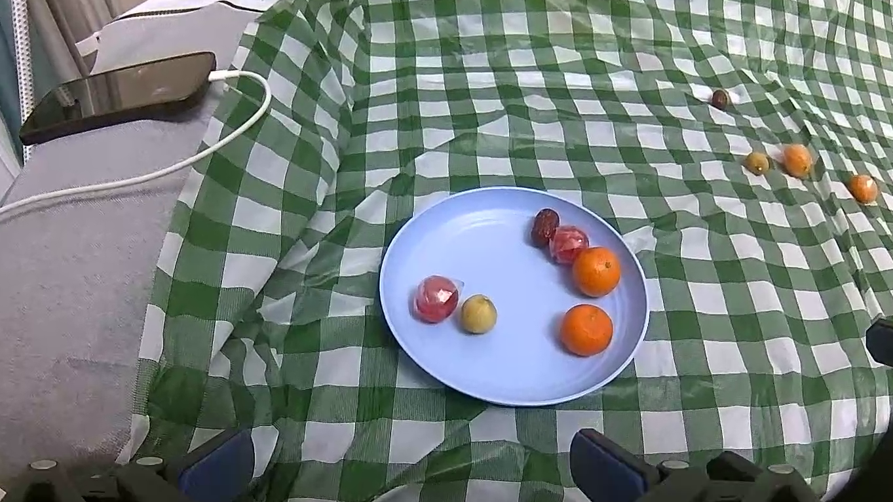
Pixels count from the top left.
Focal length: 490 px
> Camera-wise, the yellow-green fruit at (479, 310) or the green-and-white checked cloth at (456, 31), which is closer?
the yellow-green fruit
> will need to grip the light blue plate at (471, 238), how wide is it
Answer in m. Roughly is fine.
roughly 0.20 meters
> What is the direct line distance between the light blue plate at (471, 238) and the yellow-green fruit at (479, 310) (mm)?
roughly 84 millimeters
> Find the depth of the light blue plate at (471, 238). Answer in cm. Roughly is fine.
roughly 39 centimeters
